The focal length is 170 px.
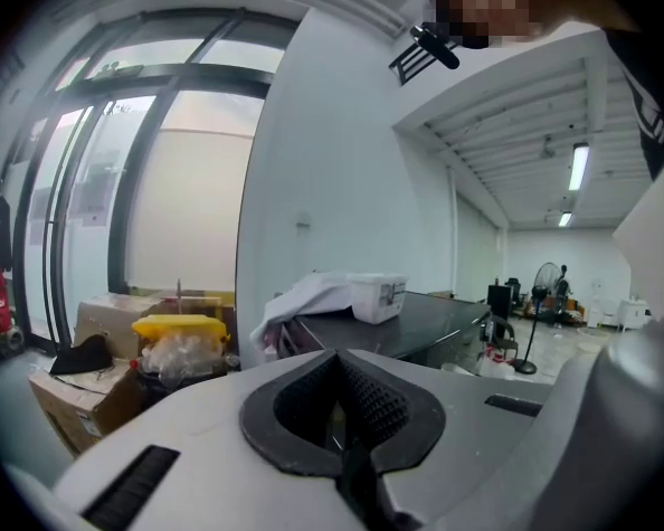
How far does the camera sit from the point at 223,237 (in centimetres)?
113.6

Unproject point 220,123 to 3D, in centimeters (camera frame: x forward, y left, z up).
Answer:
(103.2, 94.3, 120.8)

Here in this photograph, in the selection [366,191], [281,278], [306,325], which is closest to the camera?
[306,325]

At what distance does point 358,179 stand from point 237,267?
3.483 ft

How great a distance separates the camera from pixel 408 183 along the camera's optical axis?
150.3 centimetres

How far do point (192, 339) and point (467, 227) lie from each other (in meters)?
3.83

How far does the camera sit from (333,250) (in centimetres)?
116.1

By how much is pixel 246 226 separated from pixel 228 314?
34.81 inches

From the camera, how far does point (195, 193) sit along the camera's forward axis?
1013 millimetres

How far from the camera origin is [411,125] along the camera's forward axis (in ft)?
4.38

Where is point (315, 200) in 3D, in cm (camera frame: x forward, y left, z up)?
(108.5, 10.8, 43.3)

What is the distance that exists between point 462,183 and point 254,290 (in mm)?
3219

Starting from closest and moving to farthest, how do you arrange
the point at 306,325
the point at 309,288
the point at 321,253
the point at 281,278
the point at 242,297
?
the point at 306,325, the point at 309,288, the point at 242,297, the point at 281,278, the point at 321,253

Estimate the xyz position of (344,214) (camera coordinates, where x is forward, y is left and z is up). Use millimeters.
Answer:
(1188, -93, 371)

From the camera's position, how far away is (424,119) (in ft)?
3.97

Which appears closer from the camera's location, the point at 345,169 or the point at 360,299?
the point at 360,299

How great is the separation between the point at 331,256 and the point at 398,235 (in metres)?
0.70

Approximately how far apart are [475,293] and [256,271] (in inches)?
157.85

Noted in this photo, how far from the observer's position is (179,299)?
2.591 ft

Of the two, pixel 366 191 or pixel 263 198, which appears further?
pixel 366 191

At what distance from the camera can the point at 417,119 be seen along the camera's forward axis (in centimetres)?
122.9

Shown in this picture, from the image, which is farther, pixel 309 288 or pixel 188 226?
pixel 188 226

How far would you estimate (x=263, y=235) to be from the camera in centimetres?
94.6
